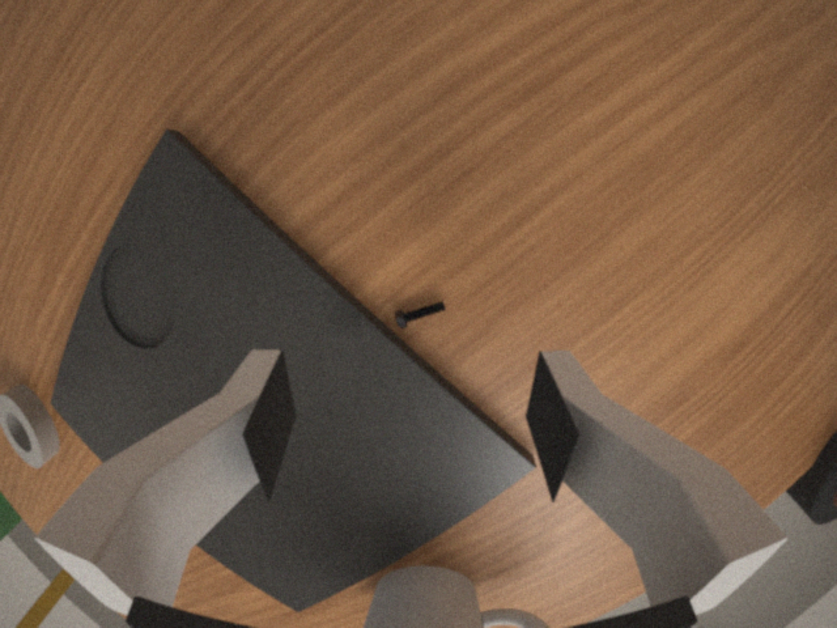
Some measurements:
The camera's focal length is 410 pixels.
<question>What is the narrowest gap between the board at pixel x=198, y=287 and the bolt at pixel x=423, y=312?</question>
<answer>4 mm</answer>
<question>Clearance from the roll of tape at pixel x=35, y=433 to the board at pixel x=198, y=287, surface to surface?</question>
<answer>27 mm</answer>
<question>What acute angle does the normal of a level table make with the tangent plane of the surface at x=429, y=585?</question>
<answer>7°</answer>
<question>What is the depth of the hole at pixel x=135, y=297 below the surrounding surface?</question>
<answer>3 mm</answer>
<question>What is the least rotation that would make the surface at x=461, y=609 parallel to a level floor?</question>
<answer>84°</answer>
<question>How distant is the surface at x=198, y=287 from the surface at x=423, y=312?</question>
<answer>90 mm</answer>
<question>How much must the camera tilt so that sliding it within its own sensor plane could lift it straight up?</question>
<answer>73°</answer>
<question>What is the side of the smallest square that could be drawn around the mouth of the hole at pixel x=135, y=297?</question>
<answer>48 mm</answer>
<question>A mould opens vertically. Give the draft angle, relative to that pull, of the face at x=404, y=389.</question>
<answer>90°</answer>
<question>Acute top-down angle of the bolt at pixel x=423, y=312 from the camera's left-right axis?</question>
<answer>19°</answer>
